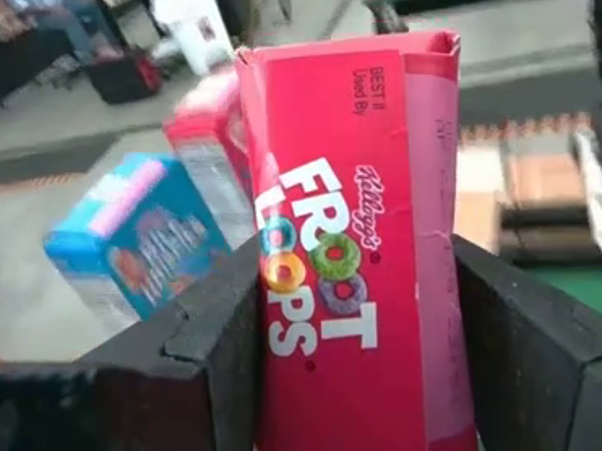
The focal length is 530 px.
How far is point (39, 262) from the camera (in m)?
2.427
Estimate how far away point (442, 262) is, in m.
0.083
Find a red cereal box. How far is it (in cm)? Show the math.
Location: (349, 101)
Edges: (262, 250), (448, 241)
Apparent size = √((448 − 262)² + (250 − 241)²) = 186 px
Physical size ≈ 2.9 cm
Depth = focal length × physical size ÷ apparent size = 530 × 2.9 ÷ 186 = 8.3 cm
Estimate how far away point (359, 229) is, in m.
0.080
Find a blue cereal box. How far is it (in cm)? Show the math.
Location: (137, 242)
Edges: (76, 289), (195, 191)
Apparent size = √((195 − 76)² + (289 − 191)²) = 154 px
Physical size ≈ 7.8 cm
Depth = focal length × physical size ÷ apparent size = 530 × 7.8 ÷ 154 = 26.8 cm
